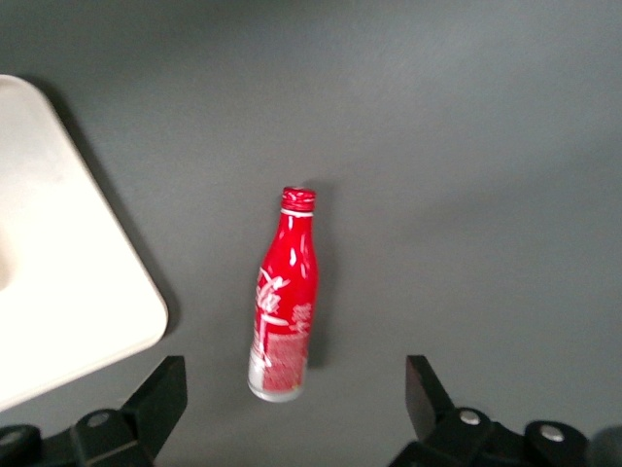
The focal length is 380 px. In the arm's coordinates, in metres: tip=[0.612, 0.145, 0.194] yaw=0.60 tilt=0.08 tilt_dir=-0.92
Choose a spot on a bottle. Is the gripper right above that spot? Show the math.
Bottle: pixel (288, 271)
Going straight down, the gripper lands at: (303, 262)
Error right in the picture ~ -0.012 m
Error up in the picture ~ -0.007 m
Picture right, in the arm's axes = (cos(yaw), sin(yaw)) = (cos(0.60), sin(0.60)) = (0.825, 0.565)
Picture up, in the arm's axes = (-sin(yaw), cos(yaw)) = (-0.565, 0.825)
Move = error right * picture right + error up * picture up = -0.012 * (0.825, 0.565) + (-0.007) * (-0.565, 0.825) = (-0.006, -0.013) m
Target = tip + move = (0.612, 0.145) + (-0.006, -0.013) = (0.606, 0.132) m
Length of the move = sqrt((-0.006)**2 + (-0.013)**2) = 0.014 m
Lined up (within 0.02 m)? 0.014 < 0.02, so yes
